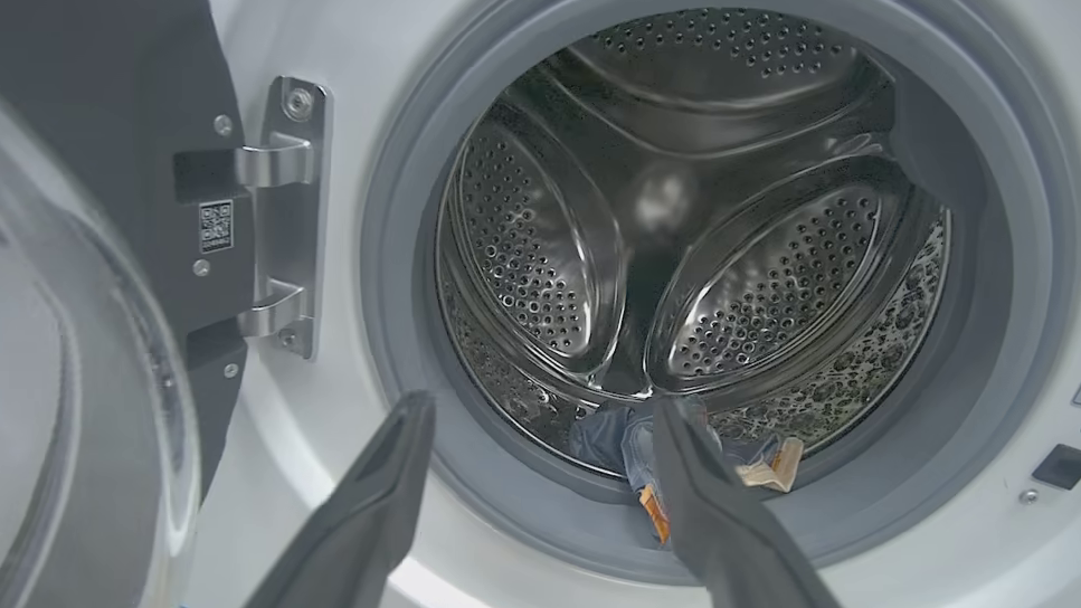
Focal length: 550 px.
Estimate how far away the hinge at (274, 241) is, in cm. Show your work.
True size ≈ 12.6 cm
Edges: (268, 336), (287, 77)
Apparent size = √((287 − 268)² + (336 − 77)²) = 260 px
Distance = focal length × true size ÷ apparent size = 550 × 12.6 ÷ 260 = 26.7 cm
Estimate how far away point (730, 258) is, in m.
0.574
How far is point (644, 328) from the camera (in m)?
0.604
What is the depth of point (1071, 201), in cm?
21.0
